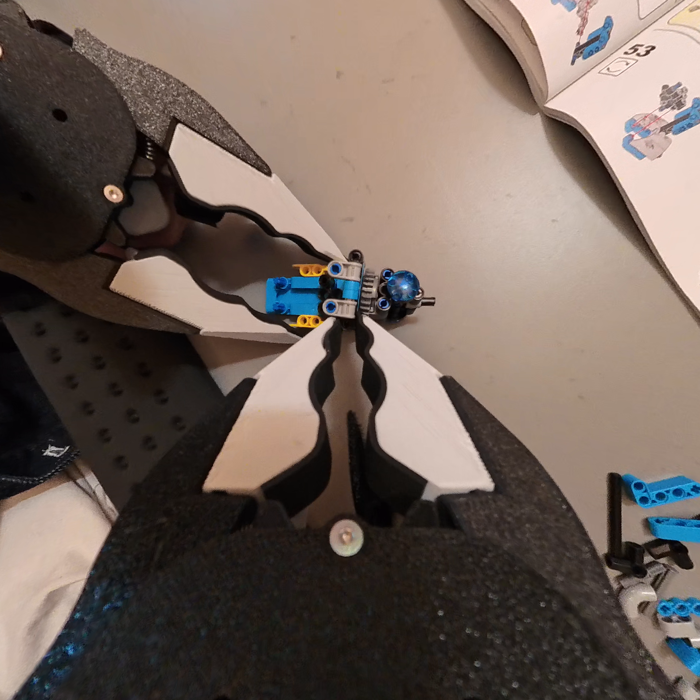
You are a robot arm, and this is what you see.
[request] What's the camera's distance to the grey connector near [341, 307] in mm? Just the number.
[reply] 141
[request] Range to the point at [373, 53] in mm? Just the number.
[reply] 180
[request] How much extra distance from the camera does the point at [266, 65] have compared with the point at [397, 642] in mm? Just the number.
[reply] 151
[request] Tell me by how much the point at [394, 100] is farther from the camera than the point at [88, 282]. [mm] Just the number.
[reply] 57
